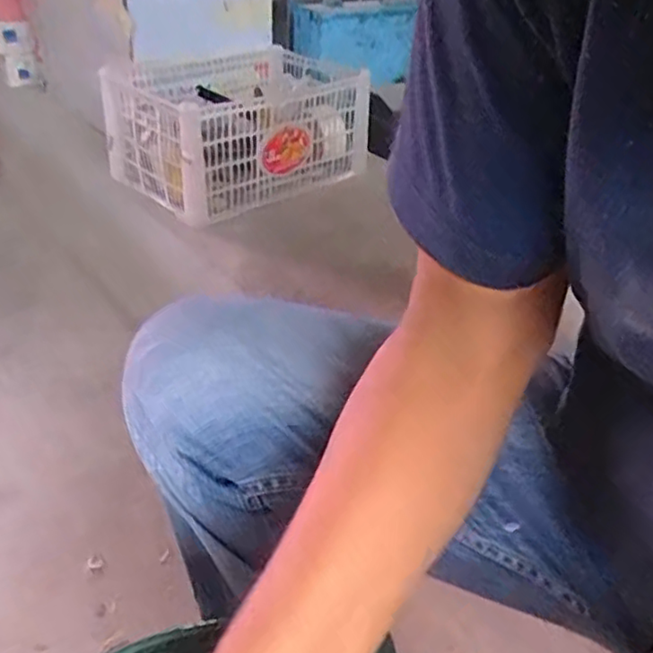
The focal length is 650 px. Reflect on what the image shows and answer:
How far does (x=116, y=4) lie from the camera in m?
1.165

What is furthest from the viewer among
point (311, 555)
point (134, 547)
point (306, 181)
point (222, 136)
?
point (306, 181)

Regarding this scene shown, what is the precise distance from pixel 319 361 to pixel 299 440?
55 mm

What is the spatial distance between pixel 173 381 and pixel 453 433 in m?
0.184

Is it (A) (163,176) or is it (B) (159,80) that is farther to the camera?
(B) (159,80)

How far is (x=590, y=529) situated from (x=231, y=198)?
857 mm

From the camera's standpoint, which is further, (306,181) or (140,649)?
(306,181)

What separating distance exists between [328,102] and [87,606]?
36.08 inches

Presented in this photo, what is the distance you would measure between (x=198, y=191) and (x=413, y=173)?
0.813 m

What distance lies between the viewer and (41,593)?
2.586 ft

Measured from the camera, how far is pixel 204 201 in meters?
1.080

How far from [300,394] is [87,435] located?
74.7 centimetres

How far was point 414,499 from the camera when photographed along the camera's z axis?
336 mm

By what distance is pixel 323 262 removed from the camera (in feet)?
3.689

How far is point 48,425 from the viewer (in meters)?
1.155

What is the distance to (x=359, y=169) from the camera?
1283 mm

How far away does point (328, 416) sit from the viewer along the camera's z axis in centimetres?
42.8

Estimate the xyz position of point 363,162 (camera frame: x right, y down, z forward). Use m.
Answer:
(0.074, -0.326, 1.287)

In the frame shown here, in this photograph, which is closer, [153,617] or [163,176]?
[153,617]

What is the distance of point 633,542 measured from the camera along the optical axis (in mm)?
373

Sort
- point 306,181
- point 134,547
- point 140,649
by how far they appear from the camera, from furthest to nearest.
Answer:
point 306,181 → point 134,547 → point 140,649

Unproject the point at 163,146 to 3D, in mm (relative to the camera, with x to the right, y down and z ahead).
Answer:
(-271, -299, 1076)

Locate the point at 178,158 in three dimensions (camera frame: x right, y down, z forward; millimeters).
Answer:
(-249, -282, 1085)
